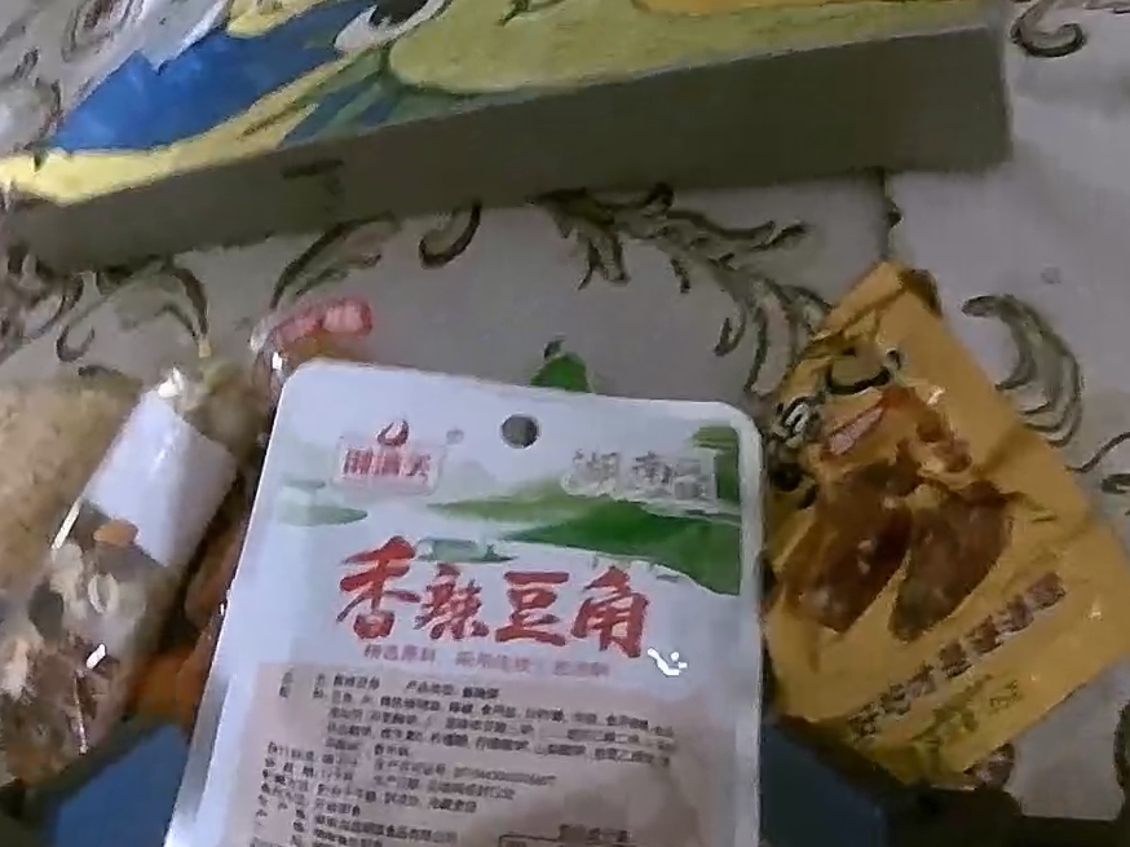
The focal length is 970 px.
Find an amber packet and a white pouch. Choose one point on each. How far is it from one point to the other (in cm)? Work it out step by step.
Amber packet: pixel (947, 578), depth ~ 13.5 cm
White pouch: pixel (472, 759), depth ~ 15.3 cm
Offset across the image ~ 7.8 cm
Depth offset = 15.3 - 13.5 = 1.8 cm
Straight-line distance = sqrt(offset across the image**2 + depth offset**2) = sqrt(7.8**2 + 1.8**2) = 8.0 cm
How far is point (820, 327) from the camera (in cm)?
19.1
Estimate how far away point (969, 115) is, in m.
0.18
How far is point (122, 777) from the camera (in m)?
0.11
